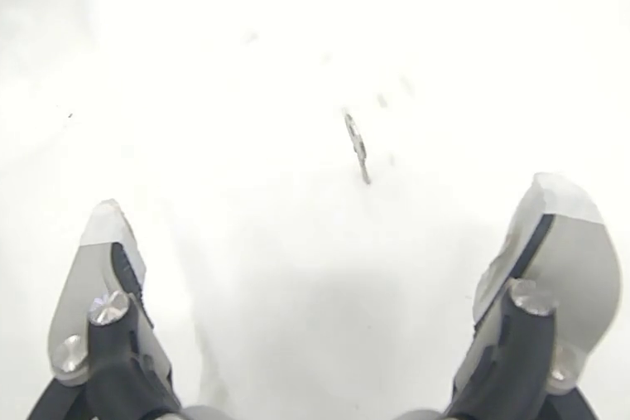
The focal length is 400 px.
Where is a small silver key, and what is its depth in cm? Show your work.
Location: (357, 146)
Opposite edges: (347, 111), (370, 183)
Size in the image = sqrt((370 - 347)^2 + (183 - 111)^2) = 76 px
Real size ≈ 3.4 cm
Depth = focal length * real size / size in the image = 400 * 3.4 / 76 = 17.9 cm
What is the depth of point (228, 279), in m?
0.17
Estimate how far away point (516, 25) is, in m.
0.18
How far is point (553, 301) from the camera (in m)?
0.08
